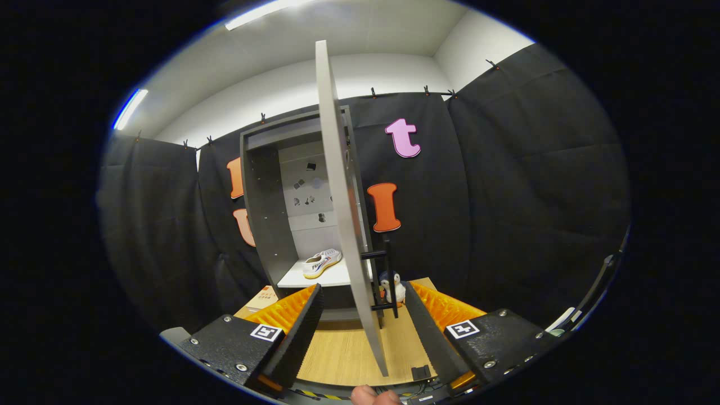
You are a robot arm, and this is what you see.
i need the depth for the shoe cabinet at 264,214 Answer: about 555 millimetres
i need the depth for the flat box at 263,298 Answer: about 672 millimetres
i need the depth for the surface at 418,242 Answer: about 947 millimetres
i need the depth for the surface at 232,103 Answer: about 937 millimetres
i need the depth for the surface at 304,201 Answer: about 739 millimetres
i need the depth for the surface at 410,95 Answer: about 884 millimetres
